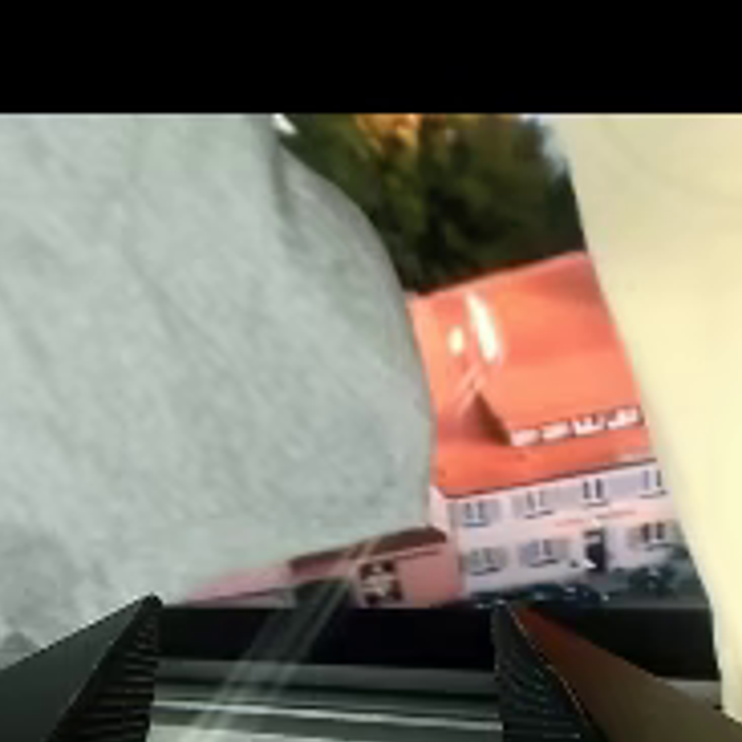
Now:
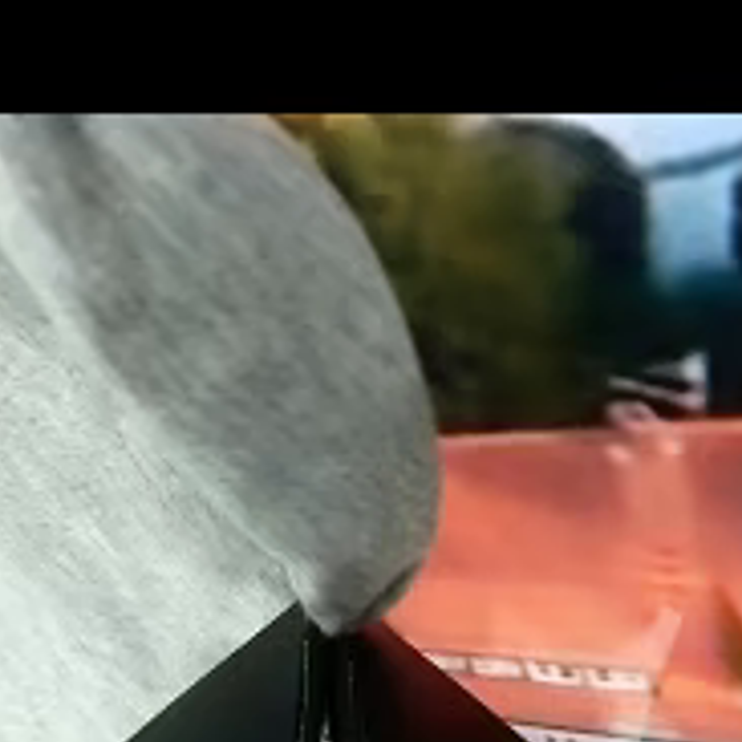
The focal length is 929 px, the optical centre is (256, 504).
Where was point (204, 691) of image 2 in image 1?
on the gripper
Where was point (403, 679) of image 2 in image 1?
on the gripper
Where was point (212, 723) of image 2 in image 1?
on the gripper
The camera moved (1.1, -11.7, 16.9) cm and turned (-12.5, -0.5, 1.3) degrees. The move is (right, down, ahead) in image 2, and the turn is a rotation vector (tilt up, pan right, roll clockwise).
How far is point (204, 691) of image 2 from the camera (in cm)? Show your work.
In image 1: it moves with the camera, so can't triangulate
Depth by eye ≈ 13.1 cm
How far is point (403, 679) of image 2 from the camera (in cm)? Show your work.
In image 1: it moves with the camera, so can't triangulate
Depth by eye ≈ 13.2 cm
